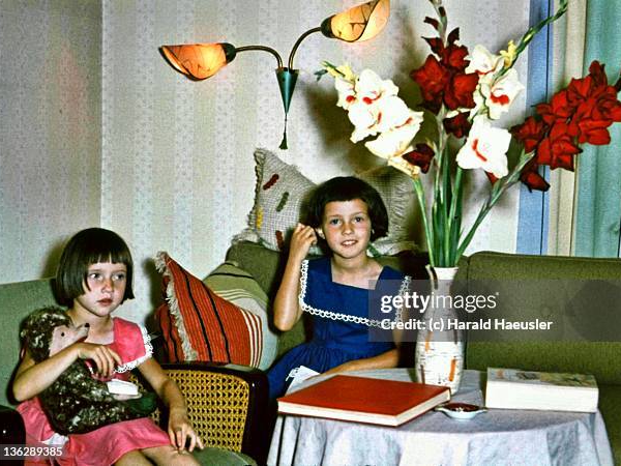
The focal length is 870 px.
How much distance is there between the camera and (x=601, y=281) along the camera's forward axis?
2.50 m

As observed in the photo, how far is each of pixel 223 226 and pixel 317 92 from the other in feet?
2.04

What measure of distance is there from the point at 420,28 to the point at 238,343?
1309 millimetres

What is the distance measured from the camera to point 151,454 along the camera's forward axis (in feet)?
6.25

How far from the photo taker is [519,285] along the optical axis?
2.56m

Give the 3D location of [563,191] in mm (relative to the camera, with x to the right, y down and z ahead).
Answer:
(843, -140, 2882)

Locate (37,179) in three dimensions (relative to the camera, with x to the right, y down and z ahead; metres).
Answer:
(-0.87, -0.17, 2.77)

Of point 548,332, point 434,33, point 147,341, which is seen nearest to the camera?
point 147,341

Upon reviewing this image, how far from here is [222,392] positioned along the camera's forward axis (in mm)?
2102

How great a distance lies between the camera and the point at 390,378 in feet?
6.46

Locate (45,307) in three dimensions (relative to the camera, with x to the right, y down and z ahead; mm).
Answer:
(-618, 172, 2014)

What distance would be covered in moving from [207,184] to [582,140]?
6.03 feet

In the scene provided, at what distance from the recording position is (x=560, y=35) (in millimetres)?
2878

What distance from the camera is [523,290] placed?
2.55 meters

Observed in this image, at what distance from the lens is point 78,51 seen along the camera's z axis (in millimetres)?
3108

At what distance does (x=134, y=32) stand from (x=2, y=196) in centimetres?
105

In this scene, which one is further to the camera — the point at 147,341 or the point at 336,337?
the point at 336,337

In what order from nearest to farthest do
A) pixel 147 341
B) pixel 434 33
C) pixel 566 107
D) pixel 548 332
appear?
pixel 566 107, pixel 147 341, pixel 548 332, pixel 434 33

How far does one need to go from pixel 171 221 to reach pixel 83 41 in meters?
0.74

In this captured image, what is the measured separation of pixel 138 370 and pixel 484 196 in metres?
1.40

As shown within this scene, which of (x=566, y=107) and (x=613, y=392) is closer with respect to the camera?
(x=566, y=107)

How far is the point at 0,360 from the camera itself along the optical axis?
191 cm

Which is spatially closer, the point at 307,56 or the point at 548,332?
the point at 548,332
